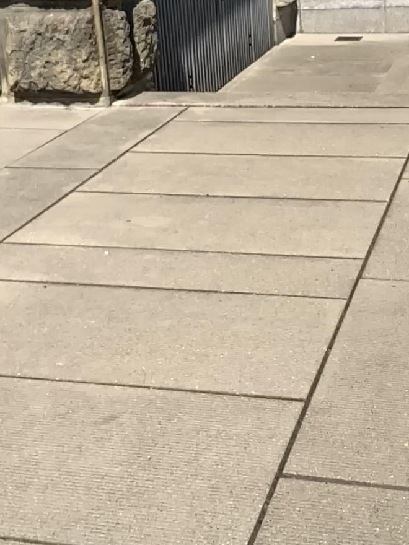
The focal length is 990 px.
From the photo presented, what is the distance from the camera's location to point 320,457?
2.75 metres

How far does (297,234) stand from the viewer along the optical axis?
4307 mm

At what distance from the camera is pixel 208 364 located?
3264 millimetres

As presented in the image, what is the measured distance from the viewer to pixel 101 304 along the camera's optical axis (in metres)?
3.78

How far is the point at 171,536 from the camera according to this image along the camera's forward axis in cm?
249

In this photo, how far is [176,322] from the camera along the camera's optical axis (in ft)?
11.7

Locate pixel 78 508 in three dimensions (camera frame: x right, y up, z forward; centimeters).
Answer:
(-32, -59, 262)

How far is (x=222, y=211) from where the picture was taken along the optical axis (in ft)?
15.4

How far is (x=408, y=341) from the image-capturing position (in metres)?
3.33

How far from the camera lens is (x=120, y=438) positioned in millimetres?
2902
